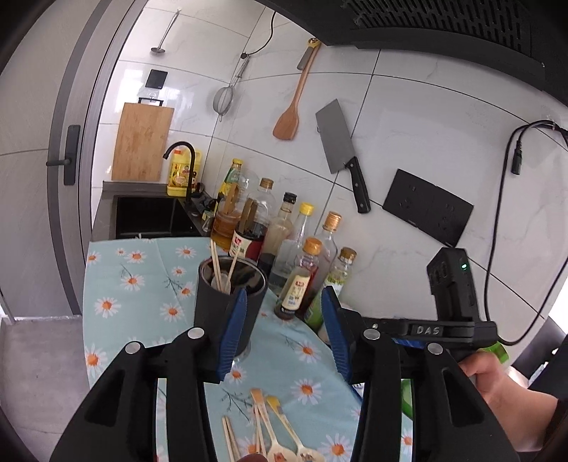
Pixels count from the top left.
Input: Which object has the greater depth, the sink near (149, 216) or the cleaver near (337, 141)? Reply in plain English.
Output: Out of the sink near (149, 216) and the cleaver near (337, 141), the one further from the camera is the sink.
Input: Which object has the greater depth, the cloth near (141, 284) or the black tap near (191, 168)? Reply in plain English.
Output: Out of the cloth near (141, 284) and the black tap near (191, 168), the one further from the camera is the black tap.
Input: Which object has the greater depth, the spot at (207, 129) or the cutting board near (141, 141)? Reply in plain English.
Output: Out of the spot at (207, 129) and the cutting board near (141, 141), the one further from the camera is the spot at (207, 129).
